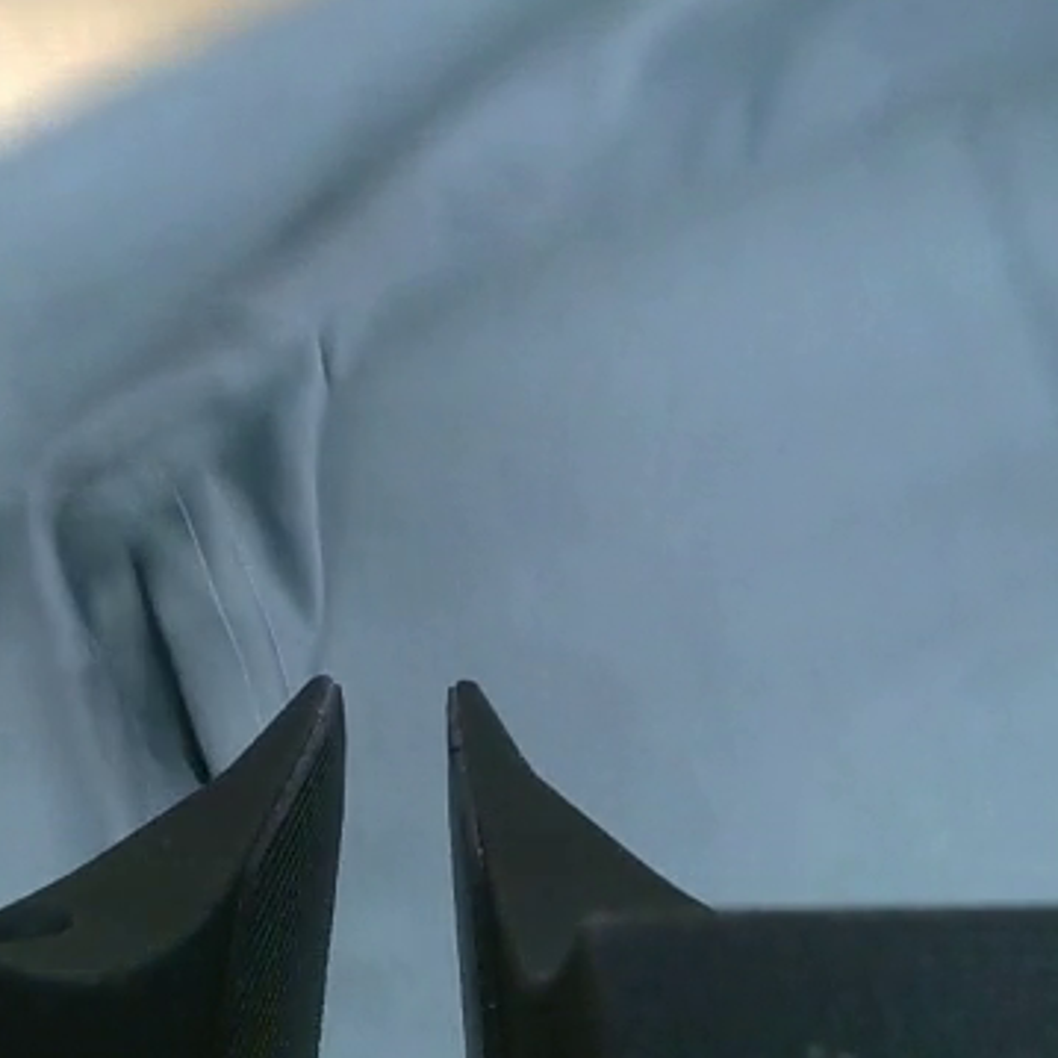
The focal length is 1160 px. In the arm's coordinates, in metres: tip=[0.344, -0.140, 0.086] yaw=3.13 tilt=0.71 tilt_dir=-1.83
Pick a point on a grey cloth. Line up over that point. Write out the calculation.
Grey cloth: pixel (761, 310)
Going straight down, the gripper lands at: (333, 599)
Offset right in the image ≈ 0.081 m
Offset up in the image ≈ 0.051 m
Image right, in the arm's axes = (cos(yaw), sin(yaw)) = (cos(3.13), sin(3.13)) = (-1.000, 0.012)
Image up, in the arm's axes = (-sin(yaw), cos(yaw)) = (-0.012, -1.000)
Move = offset right × image right + offset up × image up = 0.081 × (-1.000, 0.012) + 0.051 × (-0.012, -1.000) = (-0.082, -0.050) m
Target = tip + move = (0.344, -0.140) + (-0.082, -0.050) = (0.262, -0.190) m
Length of the move = √((-0.082)² + (-0.050)²) = 0.096 m
Lined up to begin with (within 0.02 m)? 0.096 ≥ 0.02, so no
